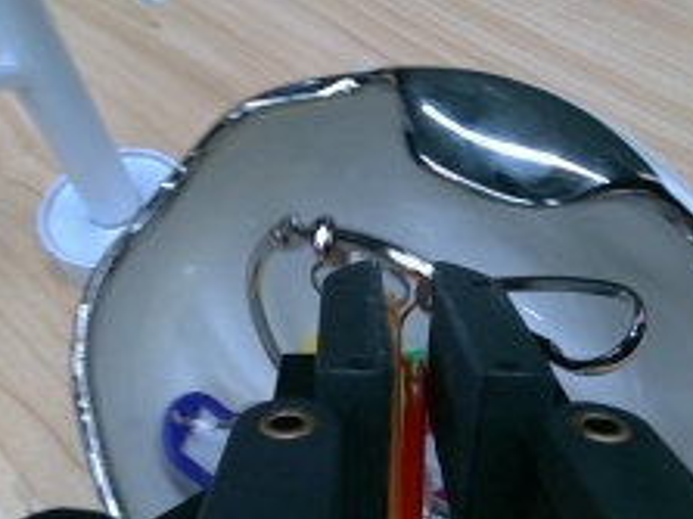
Q1. In this image, which is closer: the shiny silver bowl at column 560, row 160 or the white pole at column 26, row 57?
A1. shiny silver bowl

Q2. What is the depth value of pixel column 17, row 188 in cm? Number only.
A2. 28.5

Q3. What depth does the camera see pixel column 669, row 243 at in cm? Number only.
A3. 11.6

Q4. Is pixel column 666, row 228 located more distant from the camera compared to pixel column 281, row 141?
A4. no

Q5. Which is nearest the camera out of pixel column 278, row 169 and pixel column 380, row 23?
A5. pixel column 278, row 169

Q6. What depth would a depth sensor at the camera report for pixel column 256, row 20 in cm? Number only.
A6. 33.3

Q7. What's the 3D distance pixel column 669, row 243 to the shiny silver bowl at column 560, row 160 in cm? Number only.
A7. 2.5

